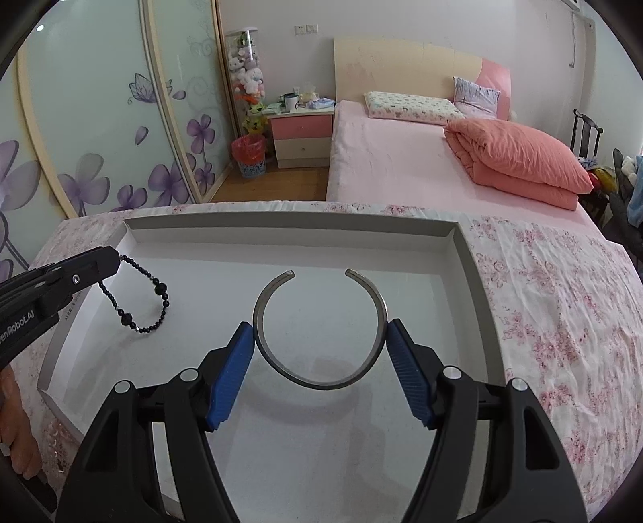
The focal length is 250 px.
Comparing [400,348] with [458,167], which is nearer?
[400,348]

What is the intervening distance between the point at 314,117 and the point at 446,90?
1.07 meters

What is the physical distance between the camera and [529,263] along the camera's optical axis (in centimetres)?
18.0

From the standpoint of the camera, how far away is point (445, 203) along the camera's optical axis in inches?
29.26

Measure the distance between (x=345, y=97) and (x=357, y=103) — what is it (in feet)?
0.40

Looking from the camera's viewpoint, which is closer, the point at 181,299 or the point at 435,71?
the point at 181,299

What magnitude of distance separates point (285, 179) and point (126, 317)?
169.5cm

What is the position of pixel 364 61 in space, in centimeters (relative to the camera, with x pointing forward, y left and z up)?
(135.6, -31.9, 145.7)

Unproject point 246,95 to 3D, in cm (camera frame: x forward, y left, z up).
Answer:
(151.3, 56.6, 124.8)

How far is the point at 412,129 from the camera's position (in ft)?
3.91

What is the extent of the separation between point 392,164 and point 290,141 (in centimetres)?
100.7

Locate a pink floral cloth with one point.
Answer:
(554, 305)

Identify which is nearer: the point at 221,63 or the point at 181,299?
the point at 181,299

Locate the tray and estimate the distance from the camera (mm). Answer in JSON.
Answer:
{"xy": [293, 230], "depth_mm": 195}

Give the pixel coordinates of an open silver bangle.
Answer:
[319, 376]

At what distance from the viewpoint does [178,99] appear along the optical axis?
106.2 cm

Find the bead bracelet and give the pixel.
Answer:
(150, 305)

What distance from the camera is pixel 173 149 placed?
1.17m

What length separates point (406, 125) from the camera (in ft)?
4.10

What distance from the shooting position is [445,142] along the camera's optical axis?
1097mm

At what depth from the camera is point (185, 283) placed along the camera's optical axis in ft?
0.61
